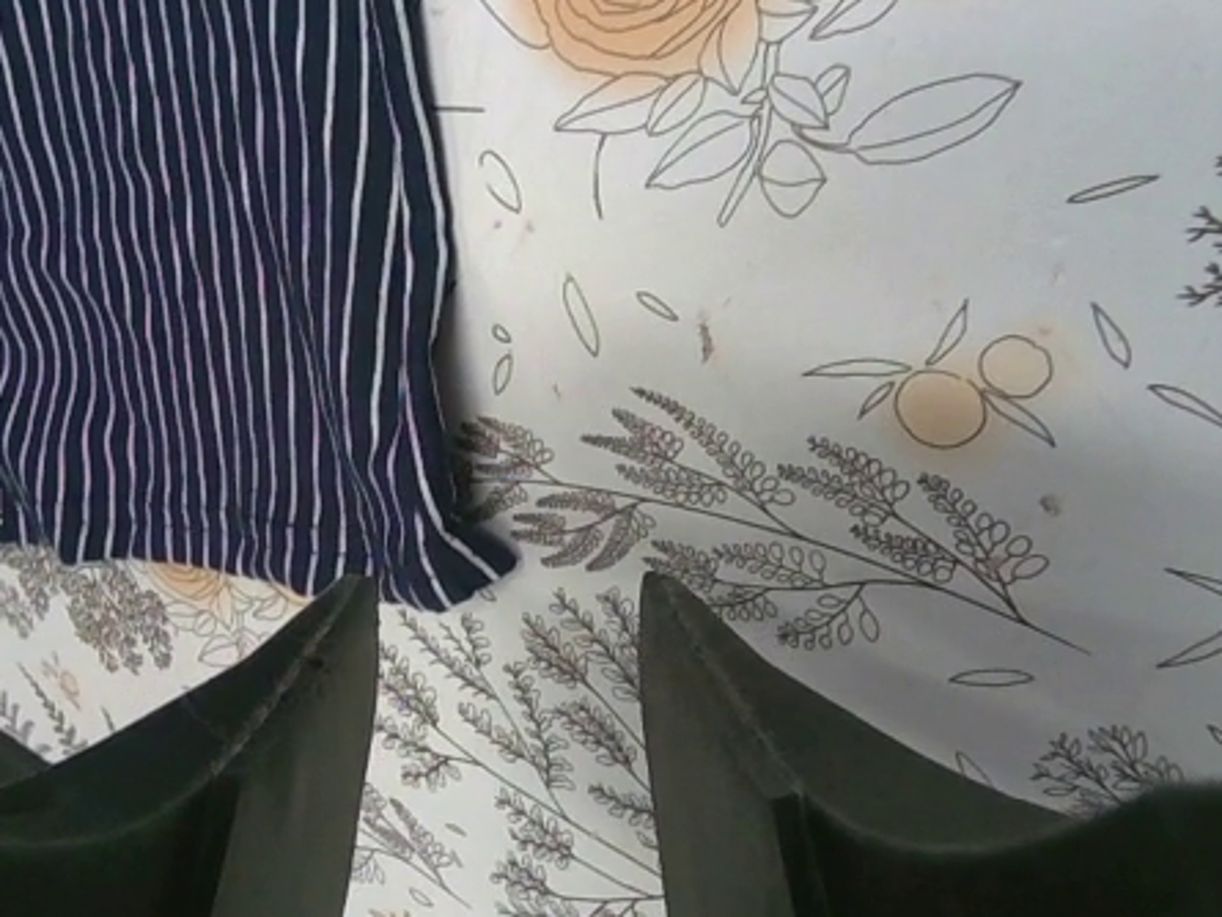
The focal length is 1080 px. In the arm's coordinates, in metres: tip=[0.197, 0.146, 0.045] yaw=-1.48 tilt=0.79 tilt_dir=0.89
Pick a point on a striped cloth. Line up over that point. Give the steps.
Striped cloth: at (37, 133)
Where the gripper would land: (633, 518)
Gap right in the picture ≈ -0.148 m
Gap up in the picture ≈ 0.056 m
Picture right, in the arm's axes = (cos(yaw), sin(yaw)) = (cos(-1.48), sin(-1.48)) = (0.091, -0.996)
Picture up, in the arm's axes = (-sin(yaw), cos(yaw)) = (0.996, 0.091)
Move = gap right × picture right + gap up × picture up = -0.148 × (0.091, -0.996) + 0.056 × (0.996, 0.091) = (0.042, 0.153) m
Target = tip + move = (0.197, 0.146) + (0.042, 0.153) = (0.239, 0.299) m
Distance to move = √(0.042² + 0.153²) = 0.159 m
Lined up to begin with (within 0.02 m)? 0.159 ≥ 0.02, so no
